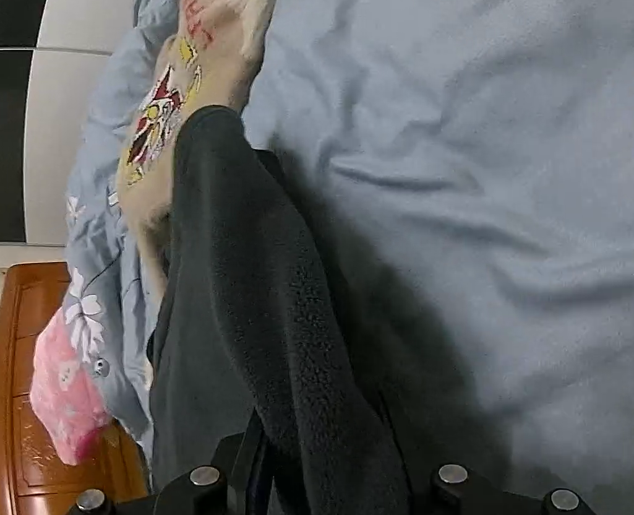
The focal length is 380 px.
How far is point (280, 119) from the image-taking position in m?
0.194

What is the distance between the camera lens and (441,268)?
125mm

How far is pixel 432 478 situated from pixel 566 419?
52 millimetres

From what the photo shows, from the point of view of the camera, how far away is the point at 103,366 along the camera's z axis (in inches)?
23.51

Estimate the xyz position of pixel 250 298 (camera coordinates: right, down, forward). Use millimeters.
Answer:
(-20, 12, 115)

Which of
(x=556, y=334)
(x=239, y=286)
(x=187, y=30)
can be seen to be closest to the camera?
(x=556, y=334)

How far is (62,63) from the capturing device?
3.735 feet

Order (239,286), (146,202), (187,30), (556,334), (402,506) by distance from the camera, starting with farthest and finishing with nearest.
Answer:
1. (146,202)
2. (187,30)
3. (239,286)
4. (556,334)
5. (402,506)

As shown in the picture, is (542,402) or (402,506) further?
(542,402)

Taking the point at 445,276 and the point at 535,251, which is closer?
the point at 535,251

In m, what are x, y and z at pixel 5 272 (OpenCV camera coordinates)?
(-1.634, 0.015, 1.495)

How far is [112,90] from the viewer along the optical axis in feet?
2.102

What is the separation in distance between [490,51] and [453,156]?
40mm

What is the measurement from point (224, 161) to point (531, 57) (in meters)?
0.120

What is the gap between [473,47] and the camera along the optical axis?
105 mm

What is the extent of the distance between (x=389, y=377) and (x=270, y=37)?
0.205m

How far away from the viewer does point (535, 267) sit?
0.324 feet

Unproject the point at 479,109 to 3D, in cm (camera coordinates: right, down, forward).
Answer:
(5.1, -4.9, 10.7)

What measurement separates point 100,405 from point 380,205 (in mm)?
755

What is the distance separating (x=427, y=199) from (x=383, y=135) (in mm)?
30

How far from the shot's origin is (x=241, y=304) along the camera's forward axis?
0.373ft

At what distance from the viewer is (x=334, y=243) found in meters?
0.160
